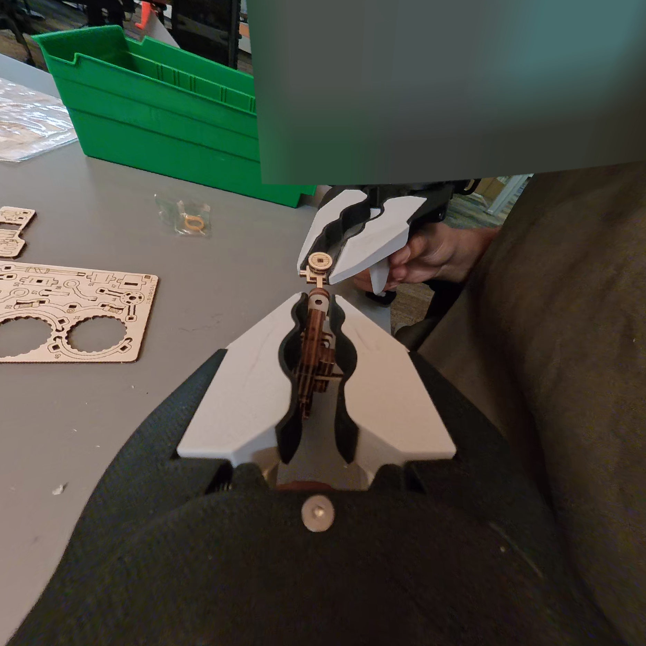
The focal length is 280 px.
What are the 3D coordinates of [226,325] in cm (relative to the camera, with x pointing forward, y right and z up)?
(23.5, -8.2, -0.2)

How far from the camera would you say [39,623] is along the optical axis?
41 mm

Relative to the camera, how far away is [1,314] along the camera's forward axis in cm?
18.3

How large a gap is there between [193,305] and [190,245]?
86mm

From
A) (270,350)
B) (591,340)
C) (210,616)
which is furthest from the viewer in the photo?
(591,340)

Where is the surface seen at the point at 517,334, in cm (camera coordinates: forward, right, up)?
(19.7, 13.8, -0.8)

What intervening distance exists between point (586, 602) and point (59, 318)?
0.900ft

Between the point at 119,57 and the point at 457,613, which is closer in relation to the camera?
the point at 457,613

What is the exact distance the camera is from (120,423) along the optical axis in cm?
16.5

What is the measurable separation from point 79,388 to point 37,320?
0.212ft

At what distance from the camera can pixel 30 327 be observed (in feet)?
0.607

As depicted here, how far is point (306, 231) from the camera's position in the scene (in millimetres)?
377

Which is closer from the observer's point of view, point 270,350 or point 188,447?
point 188,447

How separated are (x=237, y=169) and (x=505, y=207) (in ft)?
13.580

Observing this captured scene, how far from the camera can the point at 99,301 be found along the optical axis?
0.692 feet

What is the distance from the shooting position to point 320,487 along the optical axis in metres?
0.173

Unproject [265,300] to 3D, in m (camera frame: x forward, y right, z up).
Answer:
(0.269, -0.056, 0.021)

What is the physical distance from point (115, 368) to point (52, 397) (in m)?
0.033

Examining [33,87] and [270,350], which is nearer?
[270,350]

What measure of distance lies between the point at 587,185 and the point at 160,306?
12.37 inches

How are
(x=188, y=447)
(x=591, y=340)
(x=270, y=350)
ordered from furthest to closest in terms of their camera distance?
(x=591, y=340)
(x=270, y=350)
(x=188, y=447)

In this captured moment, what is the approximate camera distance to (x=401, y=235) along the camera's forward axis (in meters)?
0.175

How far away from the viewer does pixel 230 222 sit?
1.108ft
